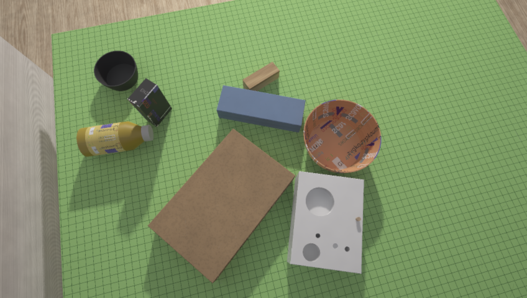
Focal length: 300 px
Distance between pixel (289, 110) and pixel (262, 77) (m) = 0.094
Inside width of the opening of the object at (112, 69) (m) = 0.080
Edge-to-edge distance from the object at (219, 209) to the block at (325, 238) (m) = 0.004
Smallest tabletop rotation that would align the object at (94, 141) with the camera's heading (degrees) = 77
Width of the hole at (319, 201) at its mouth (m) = 0.048
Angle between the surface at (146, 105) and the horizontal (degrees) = 90
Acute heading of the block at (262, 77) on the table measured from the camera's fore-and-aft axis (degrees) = 52
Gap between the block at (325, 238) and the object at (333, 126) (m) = 0.008
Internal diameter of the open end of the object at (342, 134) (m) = 0.137
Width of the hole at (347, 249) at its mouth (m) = 0.008
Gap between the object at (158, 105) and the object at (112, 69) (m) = 0.066
